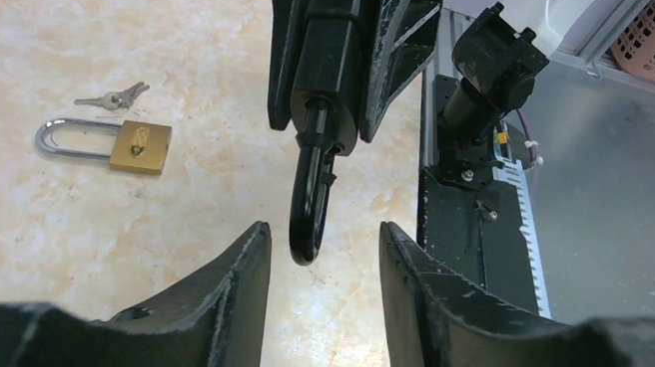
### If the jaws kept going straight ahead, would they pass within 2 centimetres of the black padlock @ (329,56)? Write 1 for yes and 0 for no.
0

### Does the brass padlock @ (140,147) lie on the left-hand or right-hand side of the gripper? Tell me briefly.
Left, I think.

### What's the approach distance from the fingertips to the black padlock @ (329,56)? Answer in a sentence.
It's 5 centimetres.

